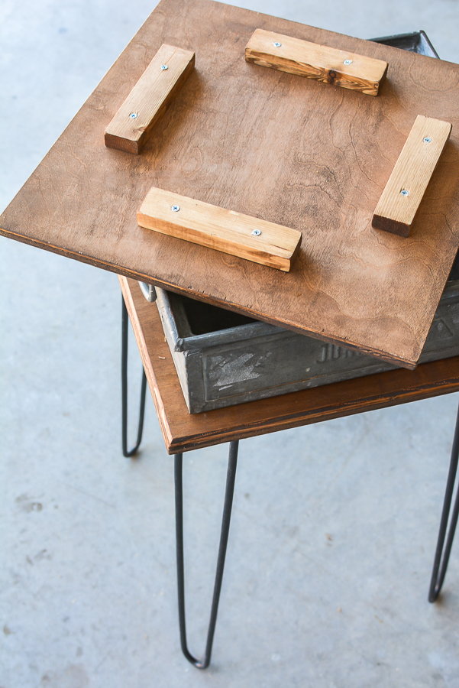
The length of the small wood block @ (219, 228) is about 0.17 m.
The width across the small wood block @ (219, 228) works out to 0.04 m.
Of the metal leg rod @ (220, 557) and the small wood block @ (219, 228), the shallower in depth is the small wood block.
As the crow flies, the small wood block @ (219, 228) to the metal leg rod @ (220, 557) is 0.51 m.
